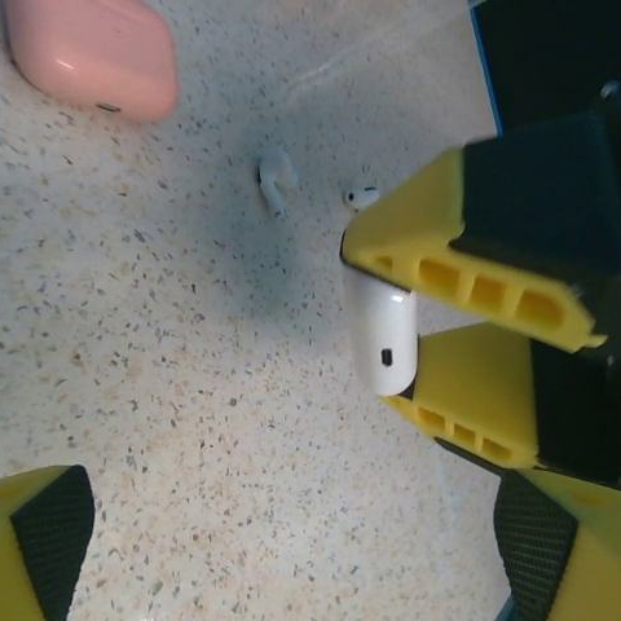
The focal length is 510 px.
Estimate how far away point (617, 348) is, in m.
0.109
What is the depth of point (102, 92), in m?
0.166
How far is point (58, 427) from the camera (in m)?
0.148
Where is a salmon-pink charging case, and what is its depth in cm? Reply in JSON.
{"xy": [102, 54], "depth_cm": 16.2}
